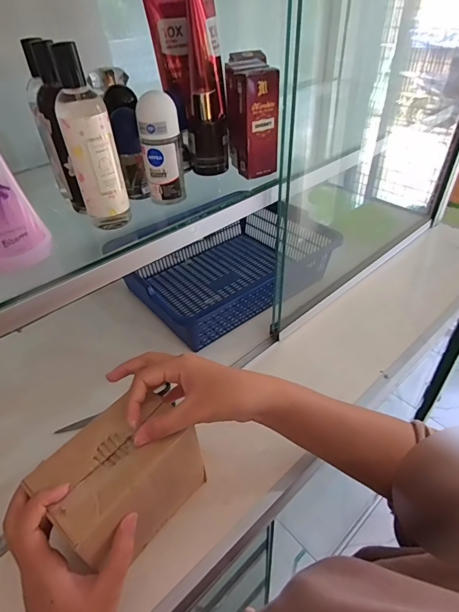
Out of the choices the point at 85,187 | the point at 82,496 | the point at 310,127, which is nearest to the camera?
the point at 82,496

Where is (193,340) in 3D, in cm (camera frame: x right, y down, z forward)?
(-5.5, 5.3, 57.3)

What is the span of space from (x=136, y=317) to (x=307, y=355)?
328mm

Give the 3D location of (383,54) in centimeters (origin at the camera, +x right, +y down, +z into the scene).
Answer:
(61.8, -101.1, 149.7)

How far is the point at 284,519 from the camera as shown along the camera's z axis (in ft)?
4.30

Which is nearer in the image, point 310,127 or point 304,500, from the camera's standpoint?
point 304,500

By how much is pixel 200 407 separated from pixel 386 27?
172.1cm

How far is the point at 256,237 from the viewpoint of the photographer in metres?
0.81

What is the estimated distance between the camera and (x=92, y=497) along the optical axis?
303 mm

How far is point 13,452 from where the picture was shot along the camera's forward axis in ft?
1.57

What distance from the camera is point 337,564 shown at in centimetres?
31.5

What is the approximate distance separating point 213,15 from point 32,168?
0.32m

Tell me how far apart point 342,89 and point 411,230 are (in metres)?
1.03

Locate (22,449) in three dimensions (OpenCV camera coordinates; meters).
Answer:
(-0.269, 0.187, 0.485)

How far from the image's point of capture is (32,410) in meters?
0.52

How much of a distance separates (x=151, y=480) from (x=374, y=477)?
0.799 ft

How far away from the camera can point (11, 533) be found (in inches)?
11.93

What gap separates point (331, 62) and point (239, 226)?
109.1cm

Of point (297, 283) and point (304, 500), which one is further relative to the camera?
point (304, 500)

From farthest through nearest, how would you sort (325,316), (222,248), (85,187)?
(222,248), (325,316), (85,187)

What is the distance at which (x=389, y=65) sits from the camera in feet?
5.01

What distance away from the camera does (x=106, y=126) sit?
316 mm

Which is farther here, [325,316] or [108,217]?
[325,316]
